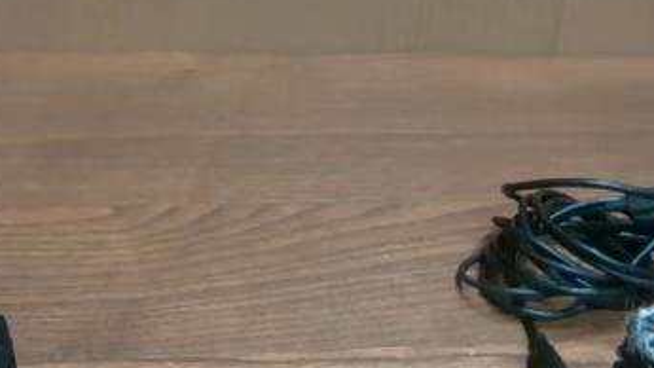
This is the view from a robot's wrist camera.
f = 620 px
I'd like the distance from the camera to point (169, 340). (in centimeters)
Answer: Depth: 31.0 centimeters.
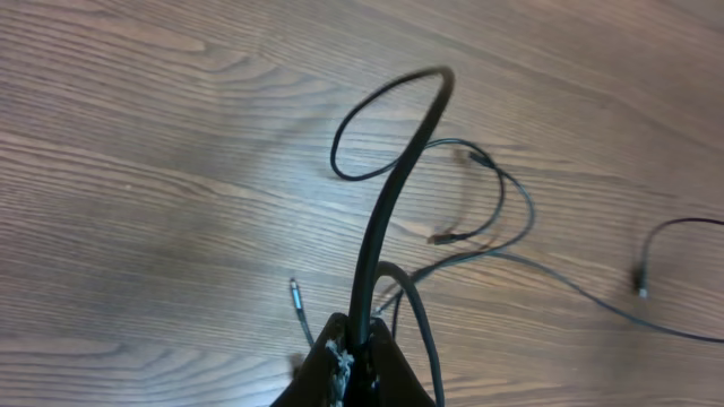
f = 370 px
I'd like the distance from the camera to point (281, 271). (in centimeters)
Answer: Depth: 36.6 centimeters.
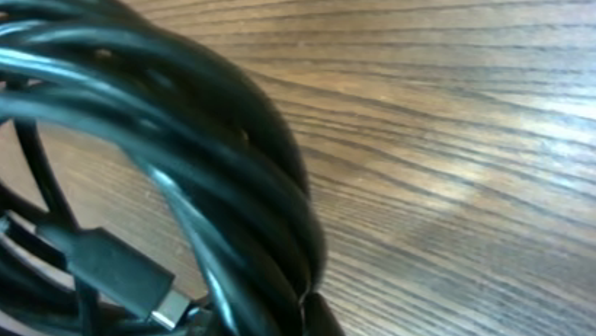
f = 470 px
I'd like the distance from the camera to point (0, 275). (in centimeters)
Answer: Depth: 10.8 centimeters.
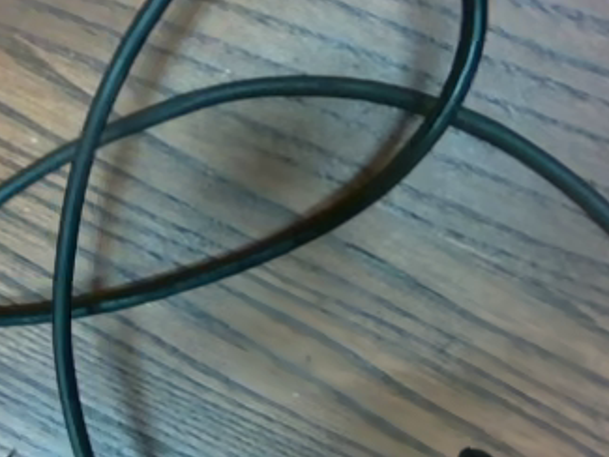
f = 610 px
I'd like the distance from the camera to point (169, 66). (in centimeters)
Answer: Depth: 13.8 centimeters.
